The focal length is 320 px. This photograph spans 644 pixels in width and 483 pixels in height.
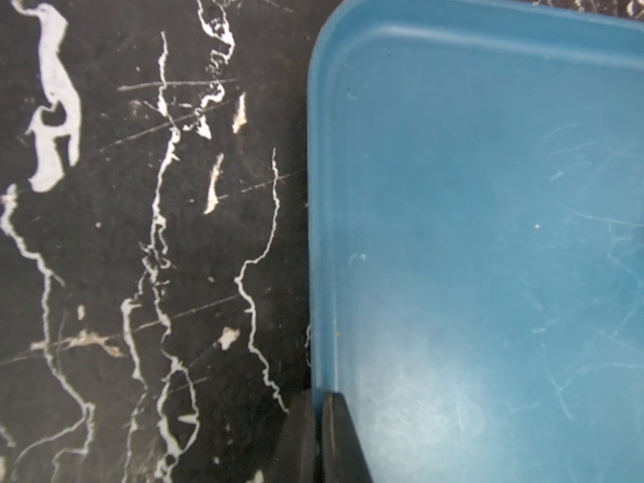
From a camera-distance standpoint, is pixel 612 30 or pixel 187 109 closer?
pixel 187 109

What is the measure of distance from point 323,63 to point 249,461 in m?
0.123

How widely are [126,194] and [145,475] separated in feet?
0.256

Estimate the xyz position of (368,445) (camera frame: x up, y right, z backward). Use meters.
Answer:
(-0.060, 0.014, -0.101)

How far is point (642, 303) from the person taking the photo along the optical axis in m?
0.121

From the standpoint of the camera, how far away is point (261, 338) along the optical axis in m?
0.102

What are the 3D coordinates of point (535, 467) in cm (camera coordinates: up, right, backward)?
(-7.1, 7.2, -10.9)

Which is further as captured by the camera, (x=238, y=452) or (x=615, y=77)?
(x=615, y=77)

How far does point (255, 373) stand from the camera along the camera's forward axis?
0.102 m

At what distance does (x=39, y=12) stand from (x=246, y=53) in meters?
0.061

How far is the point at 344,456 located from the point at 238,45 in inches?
4.54

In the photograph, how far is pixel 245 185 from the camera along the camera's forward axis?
0.103 meters

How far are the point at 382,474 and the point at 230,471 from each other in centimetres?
4.7

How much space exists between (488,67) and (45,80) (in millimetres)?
149

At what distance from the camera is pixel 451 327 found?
0.109m

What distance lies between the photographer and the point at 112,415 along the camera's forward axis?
93mm

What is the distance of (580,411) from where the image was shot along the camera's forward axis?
0.370 feet

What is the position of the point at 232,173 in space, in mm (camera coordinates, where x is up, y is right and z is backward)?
(21, -29, -102)

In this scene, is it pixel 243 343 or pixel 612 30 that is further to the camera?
pixel 612 30

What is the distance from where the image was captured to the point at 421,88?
114 millimetres

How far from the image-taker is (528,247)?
116 mm
